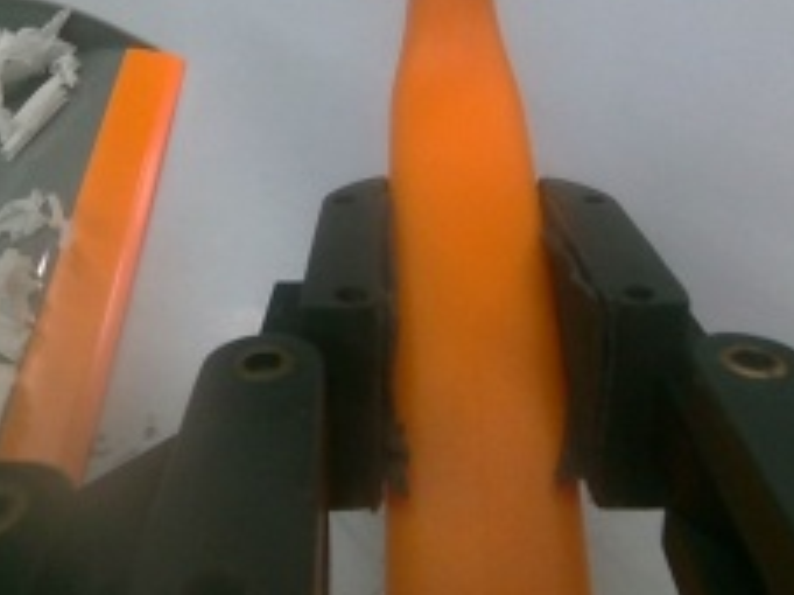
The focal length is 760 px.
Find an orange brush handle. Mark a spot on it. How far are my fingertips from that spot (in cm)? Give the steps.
Where the fingertips would meet: pixel (457, 257), depth ≈ 11.2 cm
Orange brush handle: pixel (50, 418), depth ≈ 16.1 cm
Ahead = object depth − fingertip depth = 16.1 − 11.2 = 4.9 cm
Right of the fingertips ≈ -8.3 cm
Down from the fingertips ≈ 3.8 cm
Distance = √(ahead² + right² + down²) = √(4.9² + (-8.3)² + 3.8²) = 10.4 cm
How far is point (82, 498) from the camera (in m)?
0.063
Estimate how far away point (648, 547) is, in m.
0.140
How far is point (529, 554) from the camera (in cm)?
7.6
